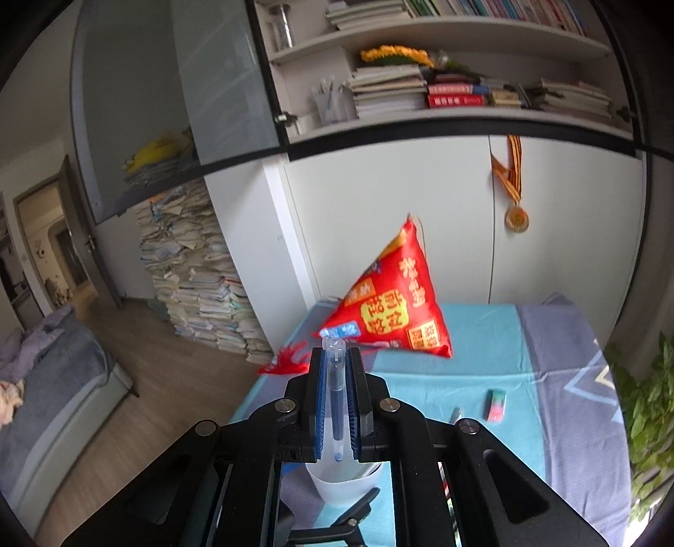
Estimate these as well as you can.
Not the pixel distance, the real one: how far is point x=411, y=206 from point x=130, y=423 in inches?
61.4
Not the pixel distance, the real one: how far is point x=420, y=231 from point x=204, y=361 in inches?
49.3
Not the pixel distance, the real one: how far is point x=179, y=412 from point x=145, y=430 in inches?
9.0
depth check: point x=411, y=206 vs point x=204, y=361, which is farther
point x=204, y=361
What's the z-distance of point x=130, y=423 from the camera in inches?
35.0
Is point x=295, y=410 more than 2.3 inches from where the picture was taken? Answer yes or no.
Yes
Say the depth of point x=179, y=412. I need it in inches.
37.7
How much distance separates the camera from point x=145, y=430 in inches?
33.8
